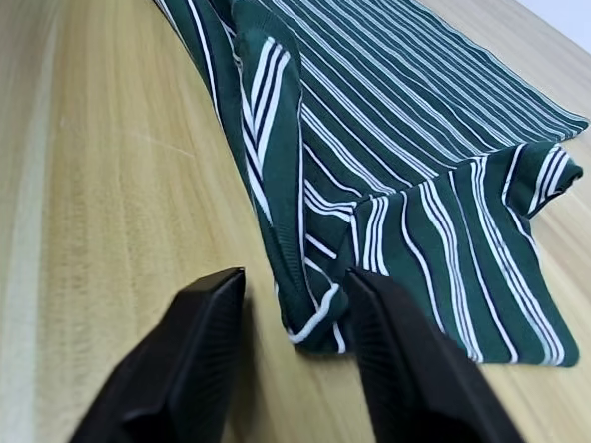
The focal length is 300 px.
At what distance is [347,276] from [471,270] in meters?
0.079

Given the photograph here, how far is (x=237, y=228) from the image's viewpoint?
12.3 centimetres

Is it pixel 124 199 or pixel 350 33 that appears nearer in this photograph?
pixel 124 199

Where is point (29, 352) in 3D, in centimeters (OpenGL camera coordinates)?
(-7.4, -3.6, -8.1)

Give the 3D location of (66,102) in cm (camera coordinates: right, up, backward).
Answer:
(-10.2, 5.3, -14.0)

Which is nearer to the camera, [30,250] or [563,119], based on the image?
[30,250]

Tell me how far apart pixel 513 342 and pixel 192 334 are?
0.131m

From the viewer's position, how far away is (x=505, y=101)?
0.888 feet

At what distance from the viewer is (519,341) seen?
0.407 ft

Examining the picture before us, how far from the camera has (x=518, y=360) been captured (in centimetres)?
11.9

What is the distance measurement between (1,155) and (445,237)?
18.7 centimetres

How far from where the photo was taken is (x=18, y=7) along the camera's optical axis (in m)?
0.171

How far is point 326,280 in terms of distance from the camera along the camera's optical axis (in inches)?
4.48

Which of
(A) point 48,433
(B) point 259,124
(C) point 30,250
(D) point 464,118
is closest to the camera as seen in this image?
(A) point 48,433

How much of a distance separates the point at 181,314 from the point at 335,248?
0.070 m

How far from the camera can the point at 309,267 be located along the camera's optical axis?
0.116 meters

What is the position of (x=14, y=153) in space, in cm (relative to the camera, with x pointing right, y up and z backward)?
(-10.7, 2.6, -11.7)

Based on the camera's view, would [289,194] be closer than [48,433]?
No

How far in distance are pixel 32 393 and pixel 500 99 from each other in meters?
0.349

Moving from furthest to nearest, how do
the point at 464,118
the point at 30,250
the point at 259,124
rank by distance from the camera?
the point at 464,118 → the point at 259,124 → the point at 30,250

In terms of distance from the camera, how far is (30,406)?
74 millimetres

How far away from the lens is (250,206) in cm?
13.2

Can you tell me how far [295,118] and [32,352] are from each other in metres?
0.125
